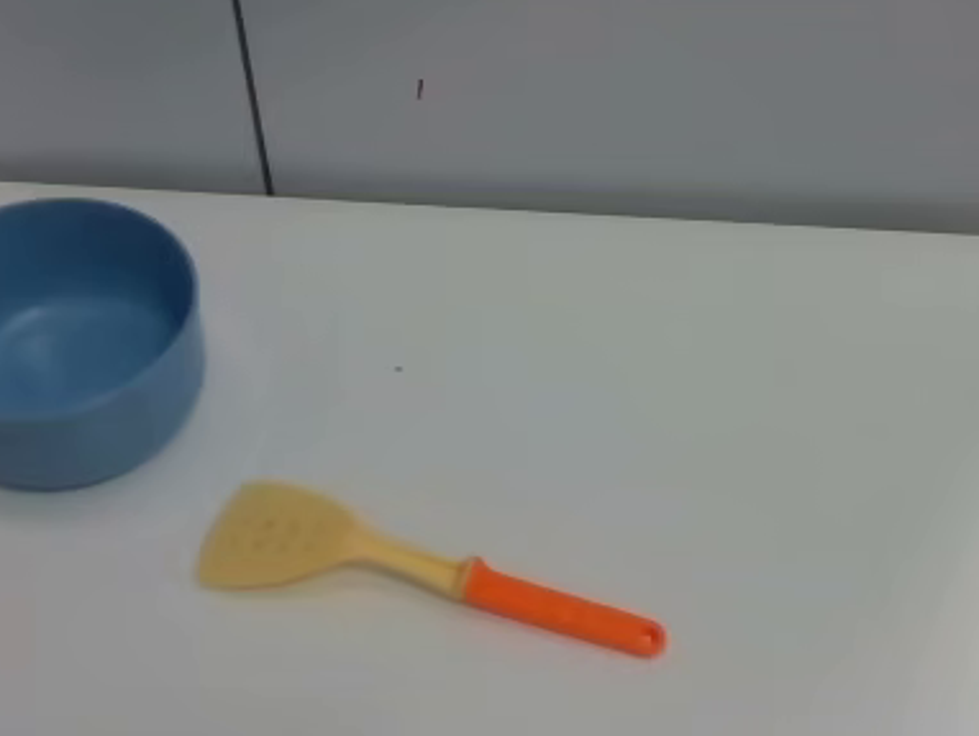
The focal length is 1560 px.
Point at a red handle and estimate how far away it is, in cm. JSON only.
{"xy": [495, 591], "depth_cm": 58.9}
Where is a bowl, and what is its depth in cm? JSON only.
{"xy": [39, 326], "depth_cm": 66.8}
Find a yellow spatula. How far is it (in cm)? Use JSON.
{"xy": [278, 532], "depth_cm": 60.4}
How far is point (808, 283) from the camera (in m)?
0.734
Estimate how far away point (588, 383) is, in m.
0.678
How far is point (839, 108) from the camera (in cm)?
70.5
